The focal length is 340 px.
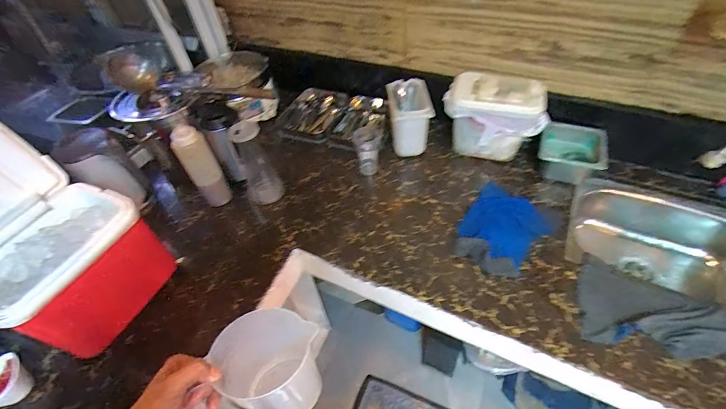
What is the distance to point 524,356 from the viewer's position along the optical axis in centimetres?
74.3

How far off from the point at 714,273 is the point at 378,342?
110.7cm

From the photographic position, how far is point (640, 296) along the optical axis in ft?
2.541

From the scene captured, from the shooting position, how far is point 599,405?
1264 mm

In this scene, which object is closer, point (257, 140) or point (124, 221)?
point (124, 221)

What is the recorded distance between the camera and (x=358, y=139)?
41.20 inches

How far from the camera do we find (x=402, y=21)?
41.23 inches

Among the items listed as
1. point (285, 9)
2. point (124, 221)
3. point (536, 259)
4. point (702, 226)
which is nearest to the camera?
point (124, 221)

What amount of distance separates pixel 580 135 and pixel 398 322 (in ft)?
3.236

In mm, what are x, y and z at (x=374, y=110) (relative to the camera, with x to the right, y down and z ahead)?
(43, -357, 1303)

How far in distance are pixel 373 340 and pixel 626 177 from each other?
1.083m

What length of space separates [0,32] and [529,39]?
177.1cm

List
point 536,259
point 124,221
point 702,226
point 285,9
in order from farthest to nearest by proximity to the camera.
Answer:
point 285,9 → point 702,226 → point 536,259 → point 124,221

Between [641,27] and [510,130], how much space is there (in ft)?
1.199

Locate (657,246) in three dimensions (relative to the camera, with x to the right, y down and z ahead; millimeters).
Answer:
(867, 124, 1006)

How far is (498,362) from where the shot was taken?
1092 mm

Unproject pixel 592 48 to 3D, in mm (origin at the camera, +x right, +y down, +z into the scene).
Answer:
(602, -410, 897)

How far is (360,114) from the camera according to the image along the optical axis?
49.31 inches

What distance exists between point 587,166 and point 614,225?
216 millimetres

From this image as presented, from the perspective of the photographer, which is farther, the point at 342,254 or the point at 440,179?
the point at 440,179

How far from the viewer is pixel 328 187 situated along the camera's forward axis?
1.069 m

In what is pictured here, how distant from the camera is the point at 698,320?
73.1 cm
